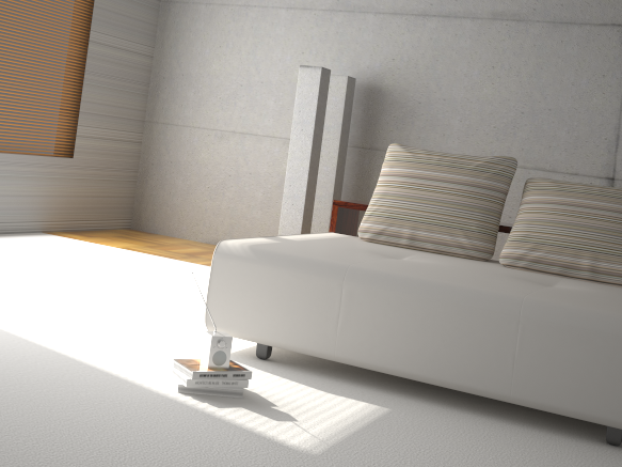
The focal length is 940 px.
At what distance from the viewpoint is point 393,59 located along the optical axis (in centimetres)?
831

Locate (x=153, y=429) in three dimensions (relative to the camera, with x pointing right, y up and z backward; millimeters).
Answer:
(-537, -656, -3277)

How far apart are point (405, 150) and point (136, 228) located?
433 centimetres

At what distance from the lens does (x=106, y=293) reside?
5.68 m

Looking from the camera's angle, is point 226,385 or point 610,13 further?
point 610,13

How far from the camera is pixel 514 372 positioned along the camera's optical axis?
157 inches

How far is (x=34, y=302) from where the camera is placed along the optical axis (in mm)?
5089

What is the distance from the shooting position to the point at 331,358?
4331mm

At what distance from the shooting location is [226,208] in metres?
9.00

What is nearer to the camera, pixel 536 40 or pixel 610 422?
pixel 610 422

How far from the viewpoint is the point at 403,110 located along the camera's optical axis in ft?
27.2

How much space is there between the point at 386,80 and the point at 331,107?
23.1 inches

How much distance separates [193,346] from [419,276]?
45.6 inches

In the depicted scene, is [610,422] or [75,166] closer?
[610,422]

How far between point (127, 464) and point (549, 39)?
595cm

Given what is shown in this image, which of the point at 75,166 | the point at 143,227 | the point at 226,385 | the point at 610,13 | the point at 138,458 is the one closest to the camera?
the point at 138,458

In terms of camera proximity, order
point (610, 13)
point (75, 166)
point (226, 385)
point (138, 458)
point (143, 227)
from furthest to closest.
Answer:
point (143, 227) → point (75, 166) → point (610, 13) → point (226, 385) → point (138, 458)

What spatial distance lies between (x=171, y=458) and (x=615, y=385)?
182cm

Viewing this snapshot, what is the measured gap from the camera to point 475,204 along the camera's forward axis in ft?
17.8

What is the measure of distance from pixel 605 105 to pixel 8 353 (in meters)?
5.38

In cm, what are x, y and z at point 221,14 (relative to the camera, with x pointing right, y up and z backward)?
(-87, 212, -896)

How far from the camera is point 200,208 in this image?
9114 millimetres

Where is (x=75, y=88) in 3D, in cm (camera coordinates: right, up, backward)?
(-219, 134, -858)
